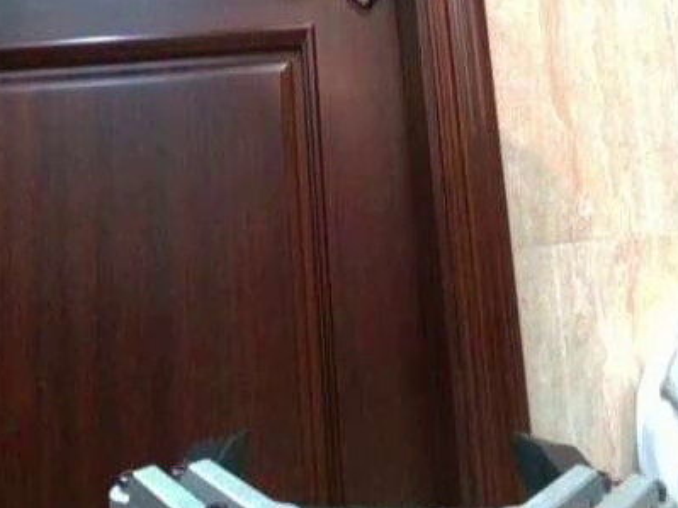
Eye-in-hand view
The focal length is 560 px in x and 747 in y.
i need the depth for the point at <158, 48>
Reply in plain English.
In camera coordinates, the point at <158, 48> has a depth of 69.3 cm.
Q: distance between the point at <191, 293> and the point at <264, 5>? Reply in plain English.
The real-world distance between the point at <191, 293> and the point at <264, 5> is approximately 29.2 cm.
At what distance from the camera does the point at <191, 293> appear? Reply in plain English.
The camera sees the point at <191, 293> at a depth of 65.6 cm.
